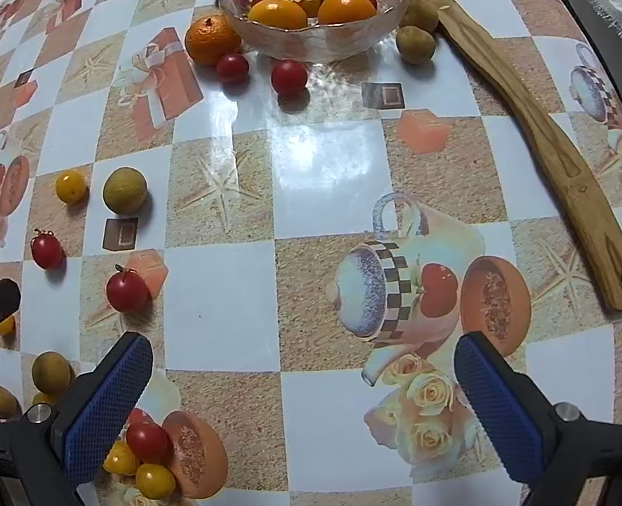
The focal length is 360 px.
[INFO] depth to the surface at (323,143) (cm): 19.2
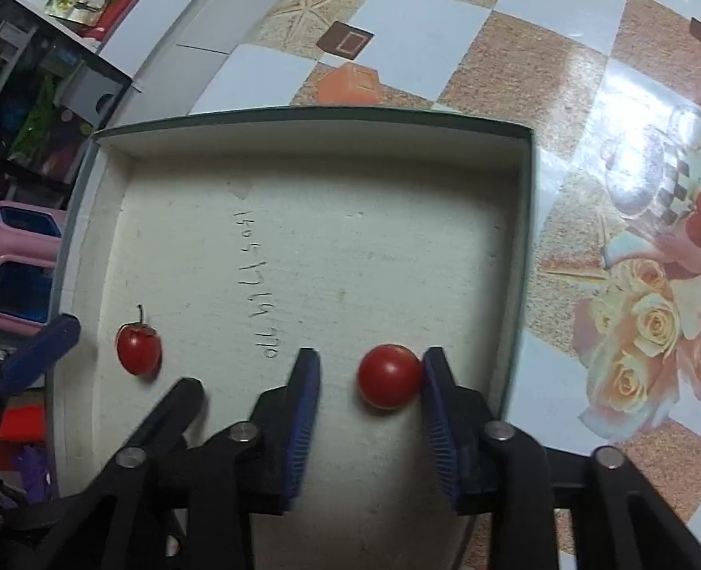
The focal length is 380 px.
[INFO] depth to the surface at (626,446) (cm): 10.2
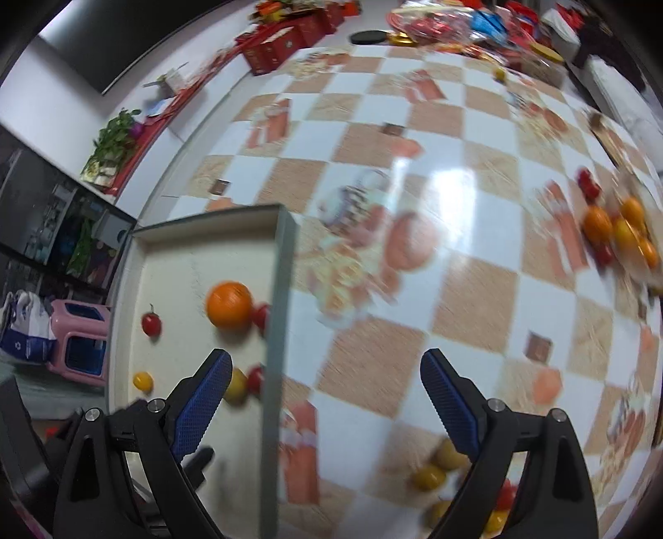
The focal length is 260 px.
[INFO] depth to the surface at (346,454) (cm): 15.5
